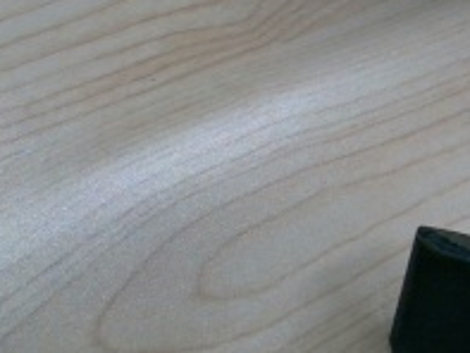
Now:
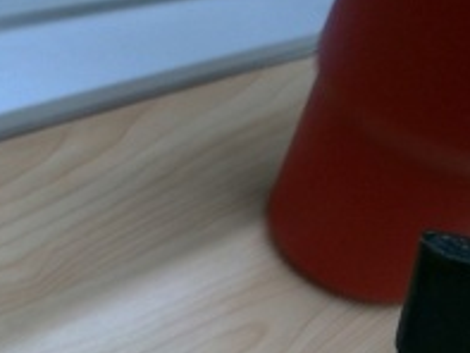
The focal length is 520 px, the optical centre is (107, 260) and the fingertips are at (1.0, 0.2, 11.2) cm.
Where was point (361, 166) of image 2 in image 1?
out of view
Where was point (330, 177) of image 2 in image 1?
out of view
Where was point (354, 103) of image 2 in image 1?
out of view
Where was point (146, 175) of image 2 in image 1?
out of view
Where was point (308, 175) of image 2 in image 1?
out of view
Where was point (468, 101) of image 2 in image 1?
out of view
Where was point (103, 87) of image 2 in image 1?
out of view
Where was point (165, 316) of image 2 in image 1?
[445, 81]
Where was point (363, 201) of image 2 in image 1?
out of view
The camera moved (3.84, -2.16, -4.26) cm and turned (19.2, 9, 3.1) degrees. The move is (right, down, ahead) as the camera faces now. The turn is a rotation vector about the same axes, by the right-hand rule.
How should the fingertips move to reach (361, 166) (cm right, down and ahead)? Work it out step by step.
Match in image 1: out of view, so can't triangulate
Depth ≈ 16.6 cm
Right of the camera = (x − centre x) × depth / focal length = (361 − 107) × 16.6 / 520 = 8.1 cm
Down from the camera = (y − centre y) × depth / focal length = (166 − 260) × 16.6 / 520 = -3.0 cm
From the fingertips = (right, down, depth) − fingertips = (8.1, -3.0, 16.6) − (1.0, 0.2, 11.2) = (7.1, -3.2, 5.4) cm
If I closed now, would that point be between the fingertips? no
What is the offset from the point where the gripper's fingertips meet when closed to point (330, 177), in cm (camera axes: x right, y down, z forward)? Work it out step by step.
Match in image 1: out of view, so can't triangulate
Depth ≈ 17.7 cm
Right of the camera = (x − centre x) × depth / focal length = (330 − 107) × 17.7 / 520 = 7.6 cm
Down from the camera = (y − centre y) × depth / focal length = (177 − 260) × 17.7 / 520 = -2.8 cm
From the fingertips = (right, down, depth) − fingertips = (7.6, -2.8, 17.7) − (1.0, 0.2, 11.2) = (6.6, -3.0, 6.5) cm
If I closed now, would that point be between the fingertips? no
